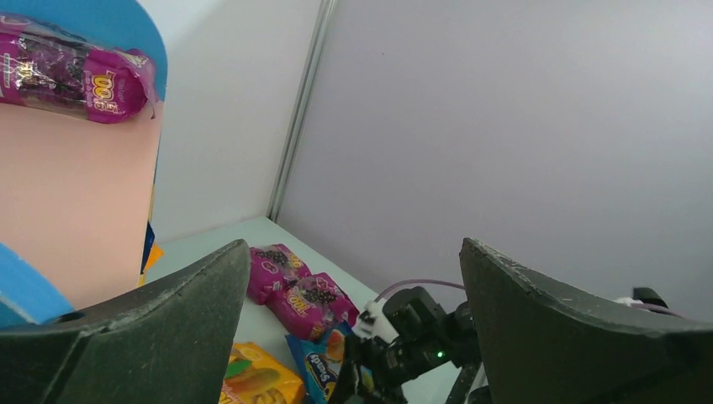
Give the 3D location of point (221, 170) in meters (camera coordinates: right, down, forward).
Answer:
(-0.342, -0.083, 0.901)

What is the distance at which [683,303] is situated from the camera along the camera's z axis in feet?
2.18

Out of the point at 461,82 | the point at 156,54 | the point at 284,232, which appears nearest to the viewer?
the point at 156,54

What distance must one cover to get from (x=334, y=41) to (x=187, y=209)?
1.855 ft

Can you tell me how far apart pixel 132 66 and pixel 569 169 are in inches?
29.45

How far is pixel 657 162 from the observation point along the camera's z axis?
649 mm

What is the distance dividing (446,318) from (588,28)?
596 mm

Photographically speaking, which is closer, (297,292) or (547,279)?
(547,279)

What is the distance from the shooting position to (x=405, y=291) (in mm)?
545

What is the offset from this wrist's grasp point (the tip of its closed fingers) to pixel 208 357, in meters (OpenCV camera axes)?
(-0.043, 0.028, -0.042)

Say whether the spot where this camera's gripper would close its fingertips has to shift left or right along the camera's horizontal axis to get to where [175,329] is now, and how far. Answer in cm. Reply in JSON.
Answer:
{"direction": "left", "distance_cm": 4.3}

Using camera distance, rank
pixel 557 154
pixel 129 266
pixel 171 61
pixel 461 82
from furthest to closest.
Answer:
pixel 461 82 > pixel 557 154 > pixel 171 61 > pixel 129 266

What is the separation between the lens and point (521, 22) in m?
0.72

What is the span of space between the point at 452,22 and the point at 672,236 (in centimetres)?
60.1

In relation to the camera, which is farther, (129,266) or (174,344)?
(129,266)

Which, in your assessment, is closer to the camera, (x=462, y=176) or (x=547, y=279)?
(x=547, y=279)

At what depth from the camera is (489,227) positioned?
81.8 cm

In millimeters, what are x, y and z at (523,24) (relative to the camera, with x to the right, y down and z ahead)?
(332, -359, 721)

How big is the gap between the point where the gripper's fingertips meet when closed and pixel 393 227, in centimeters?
80.5

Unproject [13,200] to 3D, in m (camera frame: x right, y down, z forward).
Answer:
(-0.221, -0.002, 0.230)

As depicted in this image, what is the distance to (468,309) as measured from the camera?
52.1cm

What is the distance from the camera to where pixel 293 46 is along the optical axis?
2.986 ft

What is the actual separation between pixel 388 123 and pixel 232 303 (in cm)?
82.0

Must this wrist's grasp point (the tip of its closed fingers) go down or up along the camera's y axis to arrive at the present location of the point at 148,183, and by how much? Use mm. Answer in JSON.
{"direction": "up", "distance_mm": 35}

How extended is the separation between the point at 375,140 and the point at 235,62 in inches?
14.77

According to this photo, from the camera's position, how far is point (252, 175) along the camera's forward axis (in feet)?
3.29

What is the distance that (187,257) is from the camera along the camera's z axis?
0.84m
